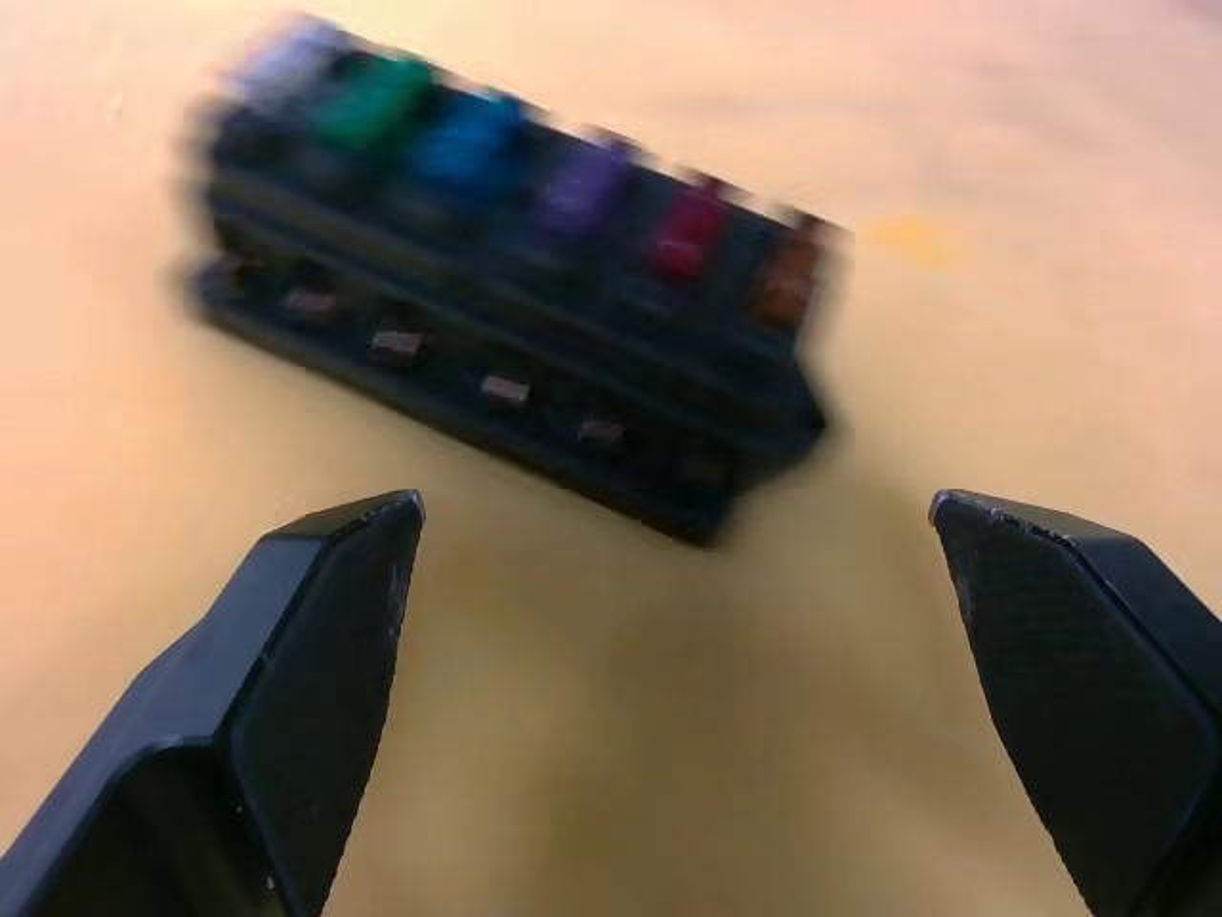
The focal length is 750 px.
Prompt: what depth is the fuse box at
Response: 12.3 centimeters

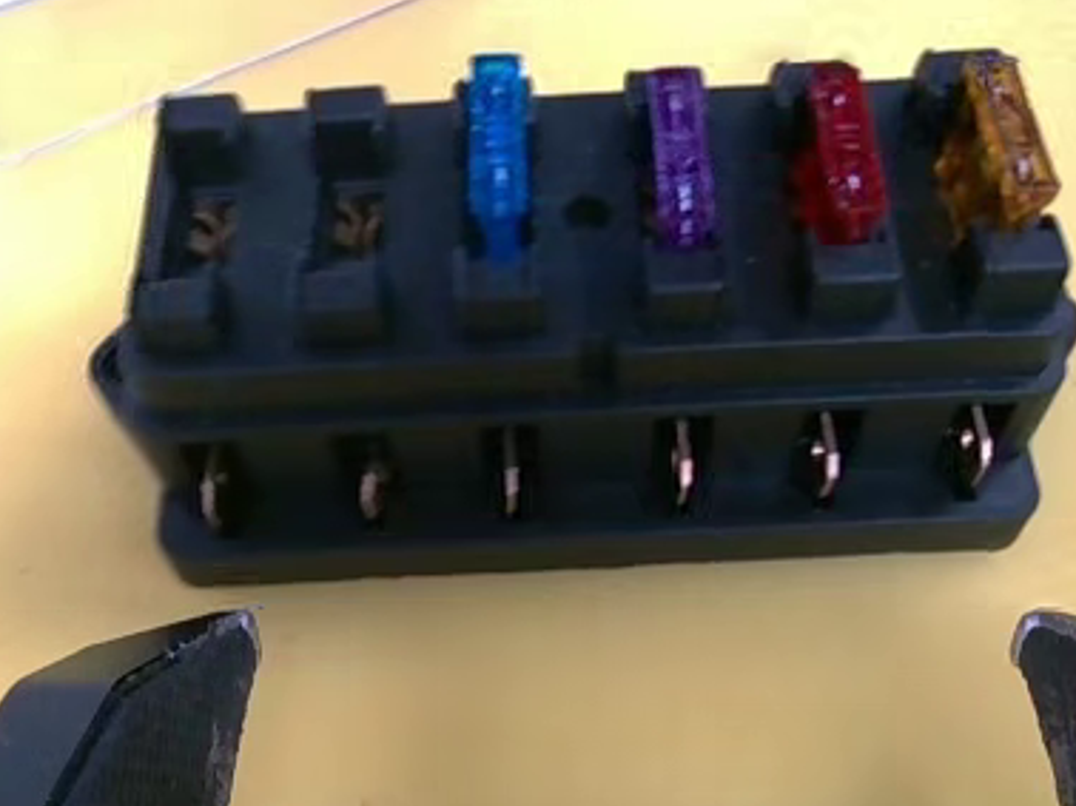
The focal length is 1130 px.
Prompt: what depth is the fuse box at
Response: 10.8 centimeters

